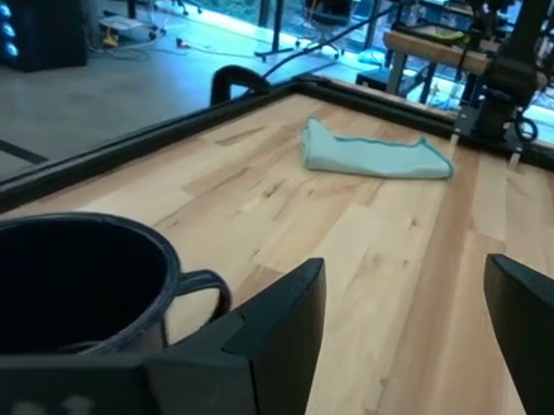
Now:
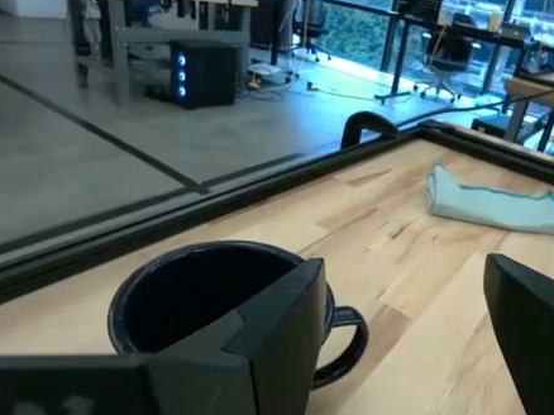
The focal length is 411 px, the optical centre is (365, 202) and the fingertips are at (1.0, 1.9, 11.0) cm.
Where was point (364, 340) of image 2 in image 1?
[228, 303]
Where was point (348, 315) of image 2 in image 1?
[205, 279]
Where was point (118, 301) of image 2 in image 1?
out of view
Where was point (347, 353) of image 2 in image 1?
[213, 316]
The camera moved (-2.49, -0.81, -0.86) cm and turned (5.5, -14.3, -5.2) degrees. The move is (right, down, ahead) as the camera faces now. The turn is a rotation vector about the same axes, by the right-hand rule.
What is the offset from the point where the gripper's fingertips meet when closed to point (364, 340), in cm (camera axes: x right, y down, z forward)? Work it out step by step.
In image 1: (228, 303)
Lens distortion: small
With the camera's turn undone = (228, 303) rotated by (-5.5, 14.3, 5.2) degrees = (323, 331)
Shift in x = 323 − 364 = -41 px
Pixels from centre = 323 − 365 = -42 px
Depth = (focal length × move right − pixels from centre × move ahead) ÷ shift = (411 × (-2.49) − (-42) × (-0.86)) ÷ (-41) = (-1023.39 − 36.12) ÷ (-41) = -1059.51 ÷ (-41) = 25.8 cm
Right of the camera = (x − centre x) × depth ÷ focal length = (364 − 365) × 25.8 ÷ 411 = -0.1 cm
Down from the camera = (y − centre y) × depth ÷ focal length = (340 − 202) × 25.8 ÷ 411 = 8.7 cm
From the fingertips = (right, down, depth) − fingertips = (-0.1, 8.7, 25.8) − (1.0, 1.9, 11.0) = (-1.1, 6.8, 14.8) cm
Between the fingers? no
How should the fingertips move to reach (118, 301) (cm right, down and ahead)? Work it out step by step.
In image 1: out of view, so can't triangulate
Estimated depth ≈ 18.6 cm
Right of the camera = (x − centre x) × depth ÷ focal length = (118 − 365) × 18.6 ÷ 411 = -11.2 cm
Down from the camera = (y − centre y) × depth ÷ focal length = (301 − 202) × 18.6 ÷ 411 = 4.5 cm
From the fingertips = (right, down, depth) − fingertips = (-11.2, 4.5, 18.6) − (1.0, 1.9, 11.0) = (-12.2, 2.6, 7.6) cm
Between the fingers? no
